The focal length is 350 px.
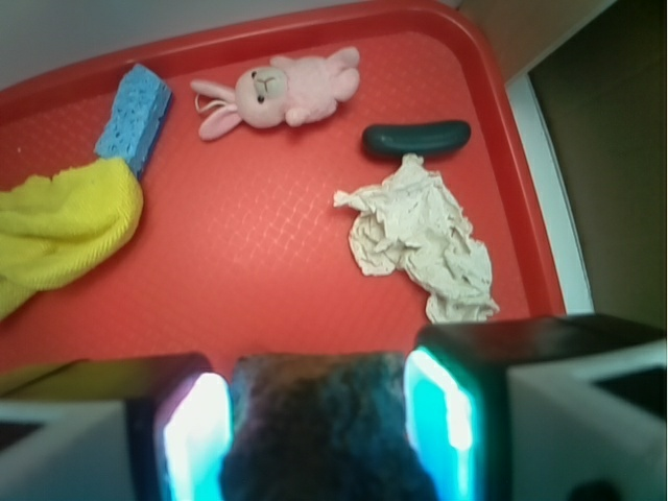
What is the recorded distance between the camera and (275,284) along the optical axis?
22.1cm

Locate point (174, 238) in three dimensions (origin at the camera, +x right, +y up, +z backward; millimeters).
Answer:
(-91, 11, -217)

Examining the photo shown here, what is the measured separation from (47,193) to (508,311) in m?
0.311

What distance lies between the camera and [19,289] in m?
0.191

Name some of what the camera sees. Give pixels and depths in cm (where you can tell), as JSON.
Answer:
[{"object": "rock", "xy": [318, 423]}, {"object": "crumpled paper", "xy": [418, 240], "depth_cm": 20.4}, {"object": "red tray", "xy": [261, 271], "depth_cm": 22.1}]

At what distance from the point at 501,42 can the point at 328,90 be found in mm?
121

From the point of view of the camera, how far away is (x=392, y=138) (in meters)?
0.209

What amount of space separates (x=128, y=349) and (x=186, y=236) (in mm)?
80

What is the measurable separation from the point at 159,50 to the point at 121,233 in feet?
0.387

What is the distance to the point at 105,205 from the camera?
194mm

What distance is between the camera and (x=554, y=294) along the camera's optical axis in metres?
0.219

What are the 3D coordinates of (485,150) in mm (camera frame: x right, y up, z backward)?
(116, 72, -233)

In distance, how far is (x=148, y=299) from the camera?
214mm

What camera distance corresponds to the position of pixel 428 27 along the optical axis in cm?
22.9

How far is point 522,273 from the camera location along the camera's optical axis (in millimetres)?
230
